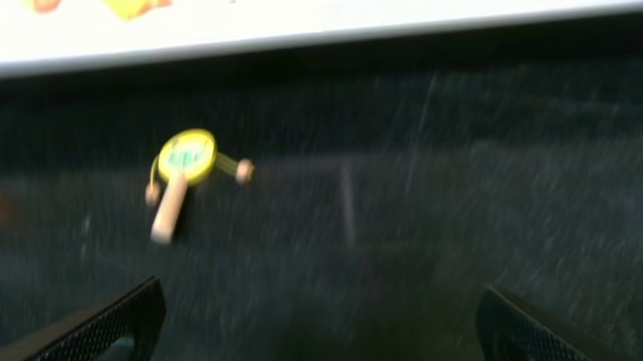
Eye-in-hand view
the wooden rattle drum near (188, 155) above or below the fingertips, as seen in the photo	above
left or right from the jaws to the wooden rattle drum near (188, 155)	left
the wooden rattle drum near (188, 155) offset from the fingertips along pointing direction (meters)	0.20
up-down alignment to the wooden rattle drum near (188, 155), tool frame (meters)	0.04 down
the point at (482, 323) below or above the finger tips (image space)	below
